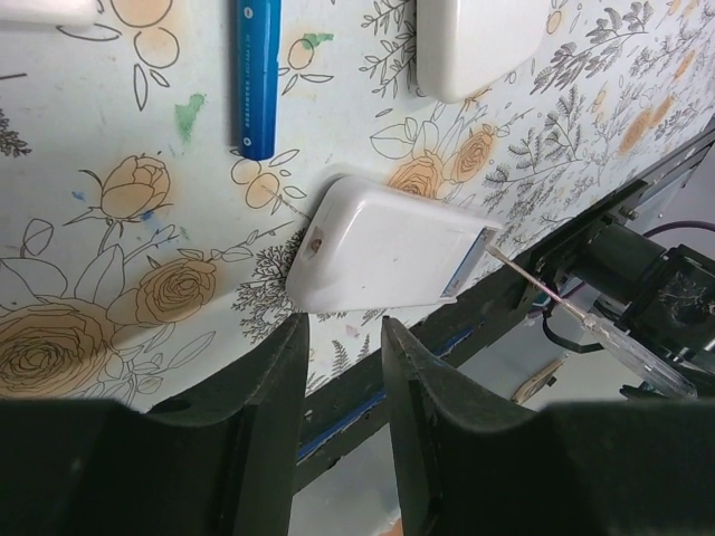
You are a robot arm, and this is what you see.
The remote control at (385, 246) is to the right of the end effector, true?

Yes

